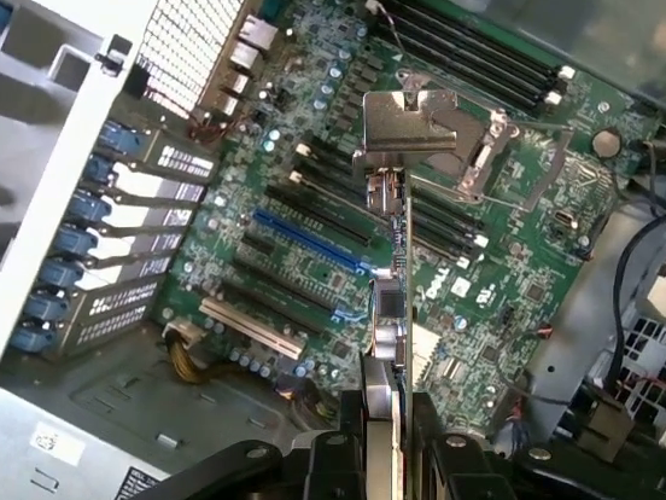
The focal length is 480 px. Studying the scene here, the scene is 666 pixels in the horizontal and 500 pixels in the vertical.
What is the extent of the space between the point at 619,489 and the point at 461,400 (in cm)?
29.8

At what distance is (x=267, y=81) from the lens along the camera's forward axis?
0.367 m

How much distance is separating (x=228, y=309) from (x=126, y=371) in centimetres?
8.7

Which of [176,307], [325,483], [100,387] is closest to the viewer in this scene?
[325,483]

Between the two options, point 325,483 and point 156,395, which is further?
point 156,395

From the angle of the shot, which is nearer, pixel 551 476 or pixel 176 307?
pixel 551 476

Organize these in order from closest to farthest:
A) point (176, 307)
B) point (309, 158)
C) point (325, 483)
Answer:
1. point (325, 483)
2. point (309, 158)
3. point (176, 307)

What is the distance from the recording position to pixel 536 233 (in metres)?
0.356

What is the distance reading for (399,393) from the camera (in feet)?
0.461

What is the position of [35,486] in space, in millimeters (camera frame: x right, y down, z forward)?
(-151, 120, 242)

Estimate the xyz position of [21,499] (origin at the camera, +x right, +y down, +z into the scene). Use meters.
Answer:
(-0.159, 0.127, 0.242)

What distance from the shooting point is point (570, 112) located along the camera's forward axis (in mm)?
349

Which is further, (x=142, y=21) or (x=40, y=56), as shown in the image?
(x=40, y=56)

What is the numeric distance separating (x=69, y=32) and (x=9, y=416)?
1.028 feet

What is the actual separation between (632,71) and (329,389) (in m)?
0.318

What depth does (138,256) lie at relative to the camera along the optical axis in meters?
0.321

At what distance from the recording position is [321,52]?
363 millimetres

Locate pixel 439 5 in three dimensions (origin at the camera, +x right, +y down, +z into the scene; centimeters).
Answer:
(8.0, -18.2, 35.3)

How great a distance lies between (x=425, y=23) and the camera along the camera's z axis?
0.351 metres

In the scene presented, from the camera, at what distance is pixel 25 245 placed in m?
0.231

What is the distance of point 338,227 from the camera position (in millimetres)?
359

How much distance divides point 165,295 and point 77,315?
0.353 ft

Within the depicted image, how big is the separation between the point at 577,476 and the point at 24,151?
45.9 centimetres
